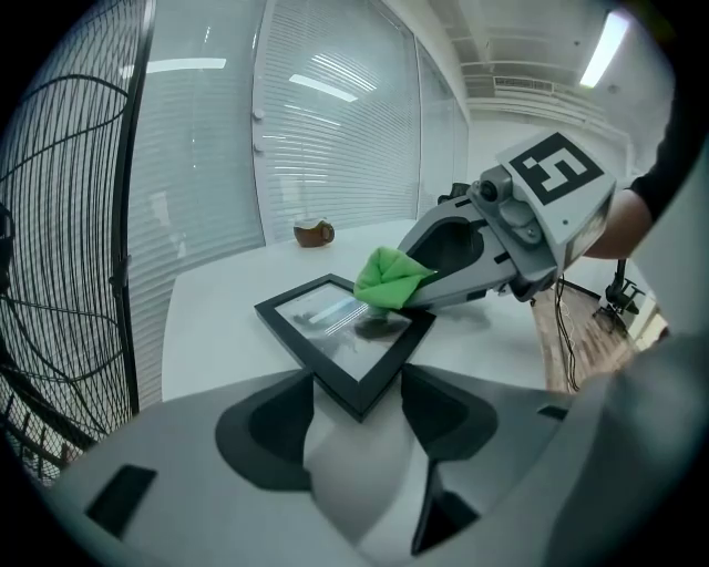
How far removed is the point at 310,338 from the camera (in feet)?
0.444

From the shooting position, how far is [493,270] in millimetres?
105

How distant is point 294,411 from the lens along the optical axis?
0.200ft

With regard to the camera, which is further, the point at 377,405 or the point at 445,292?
the point at 445,292

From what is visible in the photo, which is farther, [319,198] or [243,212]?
[319,198]

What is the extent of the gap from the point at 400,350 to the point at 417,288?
0.054 meters

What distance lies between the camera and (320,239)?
1.373 feet

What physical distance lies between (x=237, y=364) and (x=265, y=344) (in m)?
0.030

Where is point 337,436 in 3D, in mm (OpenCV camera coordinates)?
(-10, 88, 75)

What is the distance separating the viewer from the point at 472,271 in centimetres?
11.5

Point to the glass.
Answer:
(329, 320)

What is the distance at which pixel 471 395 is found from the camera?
0.151 feet

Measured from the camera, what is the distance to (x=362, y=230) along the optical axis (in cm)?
61.6

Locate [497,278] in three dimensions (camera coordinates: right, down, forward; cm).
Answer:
(10.6, -0.4, 10.2)

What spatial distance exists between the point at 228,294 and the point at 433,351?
0.280 m

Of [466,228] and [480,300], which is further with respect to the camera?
[480,300]

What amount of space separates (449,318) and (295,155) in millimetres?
586

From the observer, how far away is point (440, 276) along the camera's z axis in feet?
0.429
